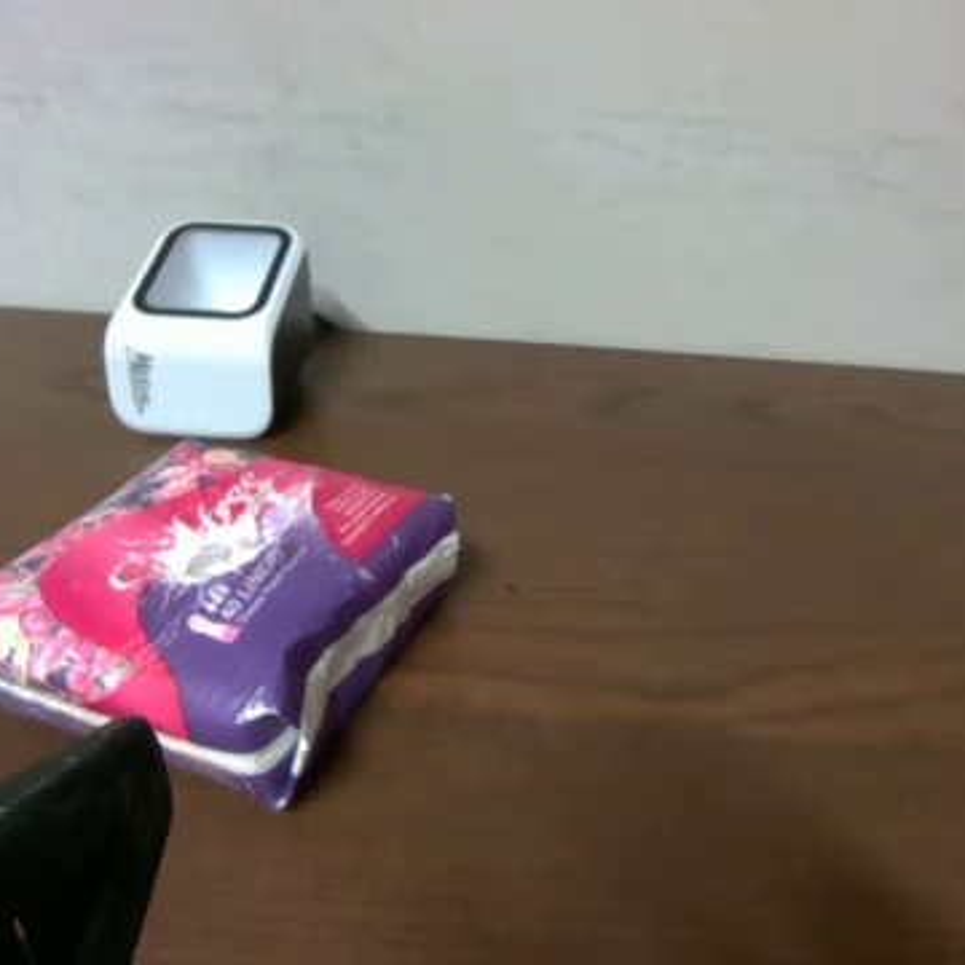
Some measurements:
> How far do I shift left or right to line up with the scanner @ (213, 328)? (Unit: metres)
0.196 m to the left
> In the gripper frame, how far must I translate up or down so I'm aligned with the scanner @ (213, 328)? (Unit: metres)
0.043 m down
